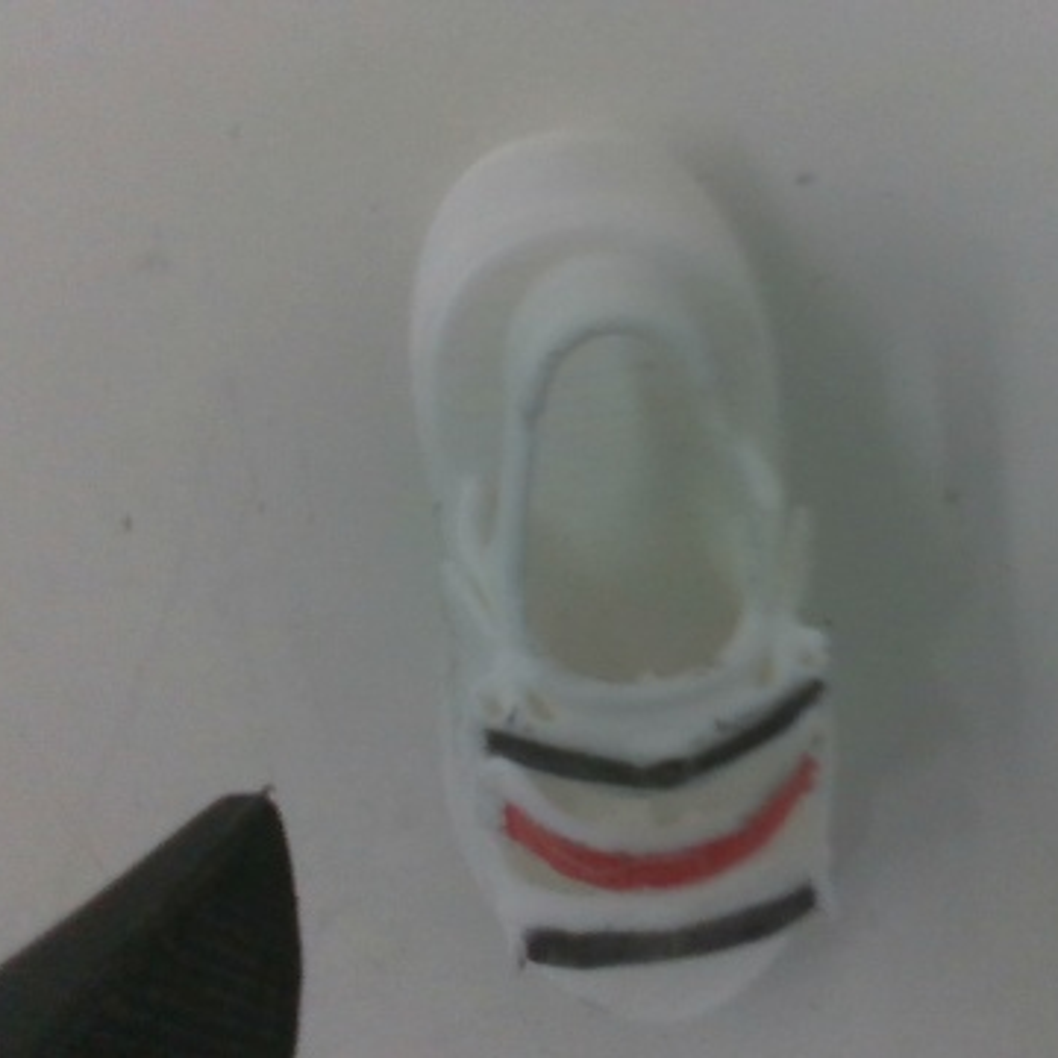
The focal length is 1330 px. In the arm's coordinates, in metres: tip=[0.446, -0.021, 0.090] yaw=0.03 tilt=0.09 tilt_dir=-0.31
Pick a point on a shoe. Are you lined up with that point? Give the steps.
Shoe: pixel (639, 718)
Going straight down, the gripper lands at: (656, 543)
Gap right in the image ≈ -0.004 m
Gap up in the image ≈ -0.016 m
Image right, in the arm's axes = (cos(yaw), sin(yaw)) = (cos(0.03), sin(0.03)) = (1.000, 0.030)
Image up, in the arm's axes = (-sin(yaw), cos(yaw)) = (-0.030, 1.000)
Move = gap right × image right + gap up × image up = -0.004 × (1.000, 0.030) + (-0.016) × (-0.030, 1.000) = (-0.004, -0.016) m
Target = tip + move = (0.446, -0.021) + (-0.004, -0.016) = (0.442, -0.037) m
Distance to move = √((-0.004)² + (-0.016)²) = 0.016 m
Lined up (within 0.02 m)? 0.016 < 0.02, so yes
